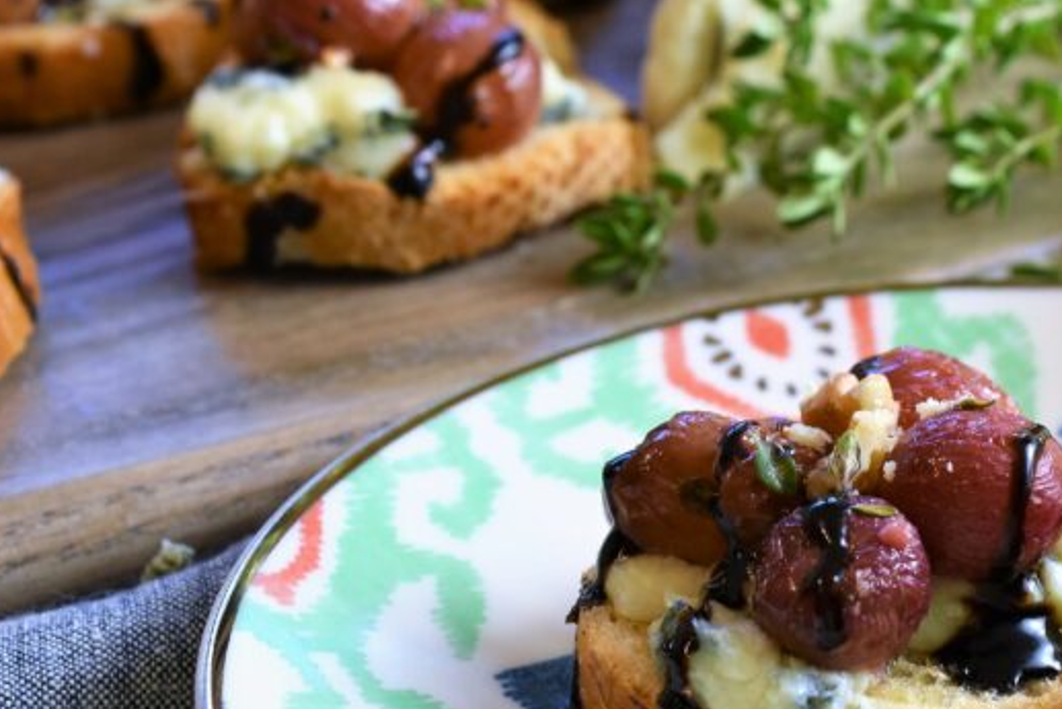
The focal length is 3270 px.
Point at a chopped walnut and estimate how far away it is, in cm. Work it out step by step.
Location: (859, 438)
Endpoints: (828, 494), (884, 377)
Span in the image = sqrt((884 - 828)**2 + (494 - 377)**2) = 130 px
Real span ~ 1.3 cm
Depth = focal length * real span / span in the image = 3270 * 1.3 / 130 = 32.7 cm
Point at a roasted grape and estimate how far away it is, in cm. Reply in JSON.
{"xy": [982, 490], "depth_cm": 32.1}
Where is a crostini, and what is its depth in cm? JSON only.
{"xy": [865, 611], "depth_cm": 31.4}
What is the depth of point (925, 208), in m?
0.48
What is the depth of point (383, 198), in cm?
44.9
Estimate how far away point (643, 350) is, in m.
0.40
